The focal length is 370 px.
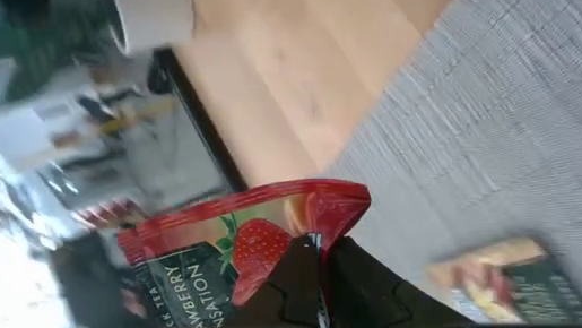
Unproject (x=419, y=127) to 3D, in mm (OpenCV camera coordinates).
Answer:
(65, -18, 187)

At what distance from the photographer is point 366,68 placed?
0.206m

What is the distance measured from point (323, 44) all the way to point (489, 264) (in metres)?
0.153

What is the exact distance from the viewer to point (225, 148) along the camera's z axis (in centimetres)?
45.1

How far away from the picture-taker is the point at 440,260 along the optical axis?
20.8 cm

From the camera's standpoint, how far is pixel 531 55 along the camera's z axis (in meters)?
0.133

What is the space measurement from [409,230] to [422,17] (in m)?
0.119

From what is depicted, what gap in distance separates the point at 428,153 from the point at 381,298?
0.137 m

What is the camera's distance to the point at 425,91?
0.582ft

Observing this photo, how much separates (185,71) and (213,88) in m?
0.084

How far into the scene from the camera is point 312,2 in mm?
224

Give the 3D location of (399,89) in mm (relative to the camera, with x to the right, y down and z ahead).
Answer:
(55, -38, 191)

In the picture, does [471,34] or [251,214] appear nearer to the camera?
[251,214]

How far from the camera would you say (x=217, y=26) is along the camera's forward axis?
1.147 feet

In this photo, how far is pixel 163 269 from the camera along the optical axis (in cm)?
11.3

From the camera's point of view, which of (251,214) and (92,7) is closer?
(251,214)

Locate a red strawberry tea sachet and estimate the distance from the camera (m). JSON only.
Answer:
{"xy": [224, 257], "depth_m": 0.110}

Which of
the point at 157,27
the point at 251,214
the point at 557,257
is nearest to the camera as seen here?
the point at 251,214
